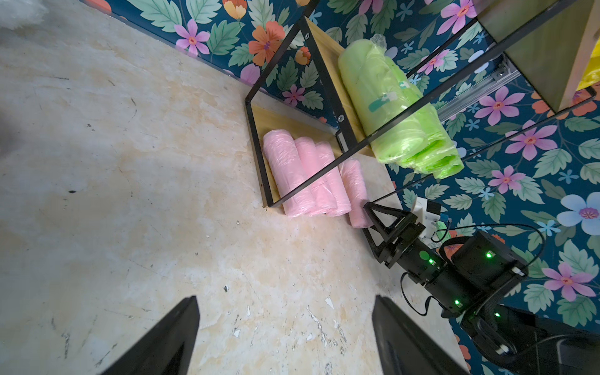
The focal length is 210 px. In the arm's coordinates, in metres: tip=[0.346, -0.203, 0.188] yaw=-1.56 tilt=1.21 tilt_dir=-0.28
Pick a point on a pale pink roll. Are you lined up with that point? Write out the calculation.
Pale pink roll: at (280, 150)
Going straight down, the gripper lands at: (180, 334)
Error right in the image ≈ 0.067 m
Error up in the image ≈ 0.233 m
Image right, in the arm's axes = (cos(yaw), sin(yaw)) = (cos(-1.56), sin(-1.56)) = (0.011, -1.000)
Image up, in the arm's axes = (-sin(yaw), cos(yaw)) = (1.000, 0.011)
Move = error right * image right + error up * image up = 0.067 * (0.011, -1.000) + 0.233 * (1.000, 0.011) = (0.234, -0.064) m
Target = tip + move = (0.346, -0.203) + (0.234, -0.064) = (0.580, -0.267) m
Distance to move = sqrt(0.234^2 + (-0.064)^2) = 0.243 m
Lined up (within 0.02 m)? 0.243 >= 0.02, so no
